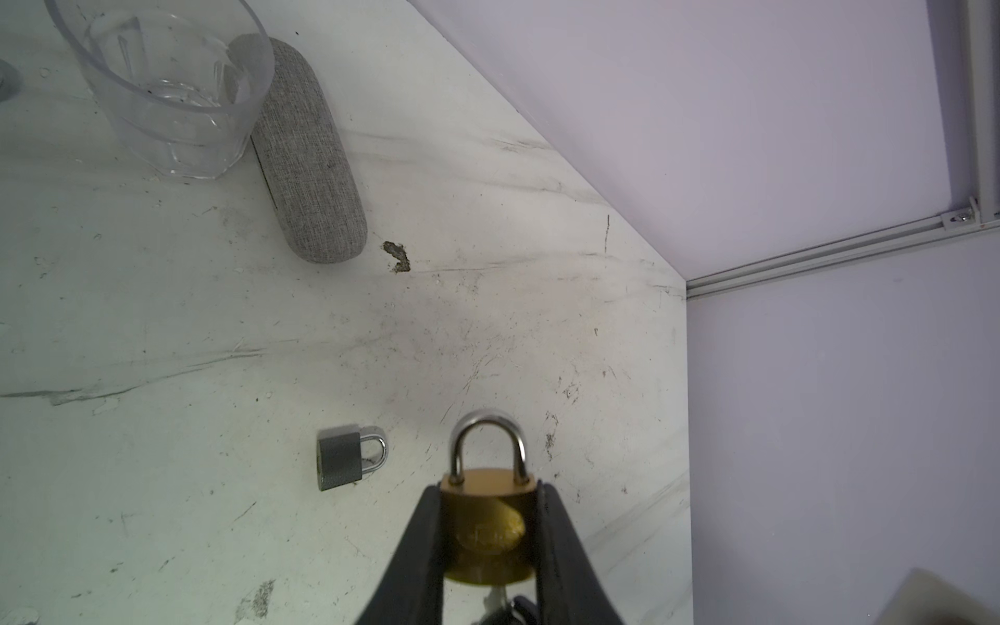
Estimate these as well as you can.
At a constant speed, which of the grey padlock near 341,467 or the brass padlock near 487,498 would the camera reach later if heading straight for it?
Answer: the grey padlock
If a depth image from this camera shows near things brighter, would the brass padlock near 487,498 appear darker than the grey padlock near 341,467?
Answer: no
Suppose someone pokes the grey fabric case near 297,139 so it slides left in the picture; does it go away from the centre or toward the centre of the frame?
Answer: away from the centre
